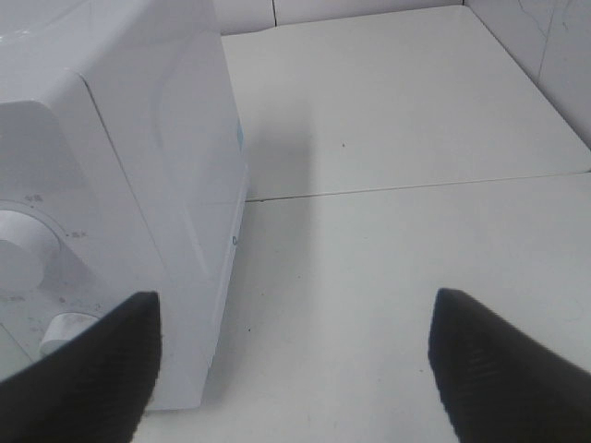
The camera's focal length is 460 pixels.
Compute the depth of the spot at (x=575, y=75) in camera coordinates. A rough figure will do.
I'd estimate 22 in.
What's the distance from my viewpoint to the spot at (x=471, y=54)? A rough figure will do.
The spot at (x=471, y=54) sits about 31 in away.
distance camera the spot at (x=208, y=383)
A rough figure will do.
It's 14 in away.
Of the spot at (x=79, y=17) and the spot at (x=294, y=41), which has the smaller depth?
The spot at (x=79, y=17) is in front.
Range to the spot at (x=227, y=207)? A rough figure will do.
Somewhere near 17 in.
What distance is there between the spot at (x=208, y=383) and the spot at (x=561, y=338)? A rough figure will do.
Around 11 in, point to point.
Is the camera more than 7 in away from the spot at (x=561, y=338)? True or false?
True.
